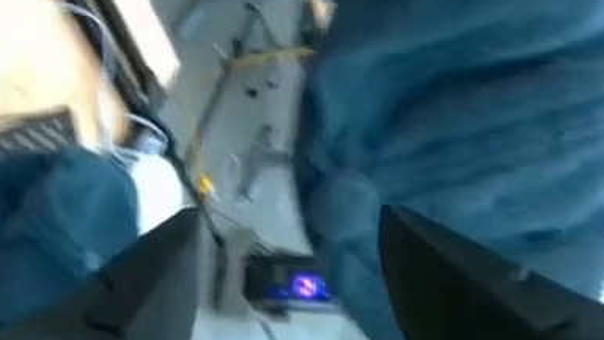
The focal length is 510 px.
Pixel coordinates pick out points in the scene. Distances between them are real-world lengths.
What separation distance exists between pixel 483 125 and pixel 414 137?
17 millimetres

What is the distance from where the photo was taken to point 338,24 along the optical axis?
0.124 m

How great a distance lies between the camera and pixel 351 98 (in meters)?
0.128

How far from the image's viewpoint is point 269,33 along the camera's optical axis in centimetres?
357.3

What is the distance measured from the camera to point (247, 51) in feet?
10.835

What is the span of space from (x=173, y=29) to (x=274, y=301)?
58.96 inches

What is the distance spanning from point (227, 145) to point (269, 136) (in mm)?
632

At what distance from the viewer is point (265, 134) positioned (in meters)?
3.528

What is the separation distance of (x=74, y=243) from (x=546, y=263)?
0.277 meters

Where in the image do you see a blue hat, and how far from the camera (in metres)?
(489, 40), 0.125 metres

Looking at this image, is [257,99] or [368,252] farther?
[257,99]

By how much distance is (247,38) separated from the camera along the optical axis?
3.283m

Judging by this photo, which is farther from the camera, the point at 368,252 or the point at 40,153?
the point at 40,153

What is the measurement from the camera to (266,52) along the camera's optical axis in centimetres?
350.8

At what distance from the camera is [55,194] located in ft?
1.017

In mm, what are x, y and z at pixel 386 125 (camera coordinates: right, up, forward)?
(21, 12, 131)

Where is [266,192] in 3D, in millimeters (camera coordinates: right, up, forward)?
(-250, -151, 3420)

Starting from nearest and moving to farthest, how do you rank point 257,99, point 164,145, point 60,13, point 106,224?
point 106,224
point 60,13
point 164,145
point 257,99
